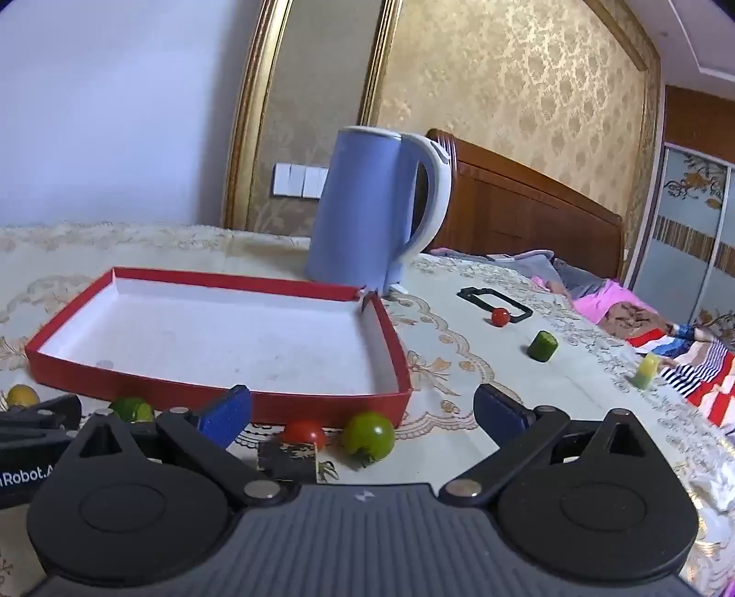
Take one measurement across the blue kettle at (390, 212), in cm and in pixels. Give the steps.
True size ≈ 16.0 cm
Edges: (320, 198), (441, 223)
Size in pixels = √((441 − 320)² + (223 − 198)²) = 124 px
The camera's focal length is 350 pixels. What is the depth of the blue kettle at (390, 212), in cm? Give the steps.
Depth = focal length × true size ÷ size in pixels = 350 × 16.0 ÷ 124 = 45.2 cm
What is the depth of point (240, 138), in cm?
78.2
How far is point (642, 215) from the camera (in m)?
2.066
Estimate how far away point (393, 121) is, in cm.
101.1
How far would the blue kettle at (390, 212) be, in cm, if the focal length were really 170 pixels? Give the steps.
Depth = focal length × true size ÷ size in pixels = 170 × 16.0 ÷ 124 = 21.9 cm
